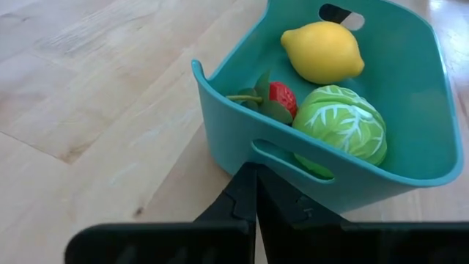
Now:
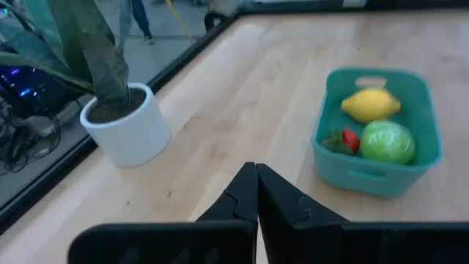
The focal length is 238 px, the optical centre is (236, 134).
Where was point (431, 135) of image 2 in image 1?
[430, 128]
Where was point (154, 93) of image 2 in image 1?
out of view
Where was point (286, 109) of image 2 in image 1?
[192, 43]
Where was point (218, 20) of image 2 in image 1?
out of view
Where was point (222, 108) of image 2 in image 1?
[79, 15]
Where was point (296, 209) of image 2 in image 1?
on the gripper
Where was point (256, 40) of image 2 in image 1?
out of view
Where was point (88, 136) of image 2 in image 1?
out of view
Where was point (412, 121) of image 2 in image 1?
[382, 97]
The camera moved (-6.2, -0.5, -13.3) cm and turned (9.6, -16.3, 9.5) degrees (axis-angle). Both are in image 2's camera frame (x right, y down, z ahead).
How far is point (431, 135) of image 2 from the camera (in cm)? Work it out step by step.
Match in image 1: (430, 128)
Lens distortion: small
Without the rotation = (430, 128) rotated by (-9.6, 16.3, -9.5) degrees = (579, 123)
Parallax in x = 579 - 431 = 148 px
Pixels from centre = 579 - 236 = 343 px
Depth = (focal length × move right - pixels from centre × move ahead) / parallax = (238 × (-6.2) - 343 × (-13.3)) / 148 = (-1475.6 - (-4561.9)) / 148 = 3086.3 / 148 = 20.9 cm
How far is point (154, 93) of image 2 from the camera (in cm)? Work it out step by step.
Match in image 1: out of view, so can't triangulate
Estimated depth ≈ 45.5 cm
